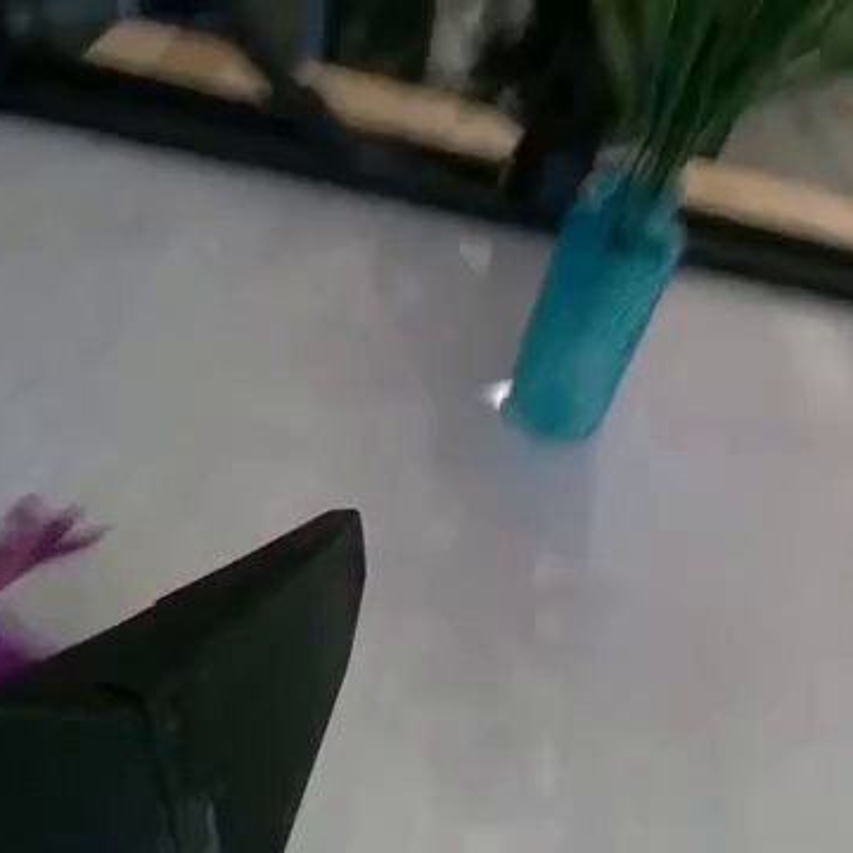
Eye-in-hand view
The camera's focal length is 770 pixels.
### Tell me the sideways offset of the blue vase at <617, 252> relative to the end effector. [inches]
1.0 in to the right

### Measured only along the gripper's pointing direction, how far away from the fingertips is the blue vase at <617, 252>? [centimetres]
about 24.2 cm

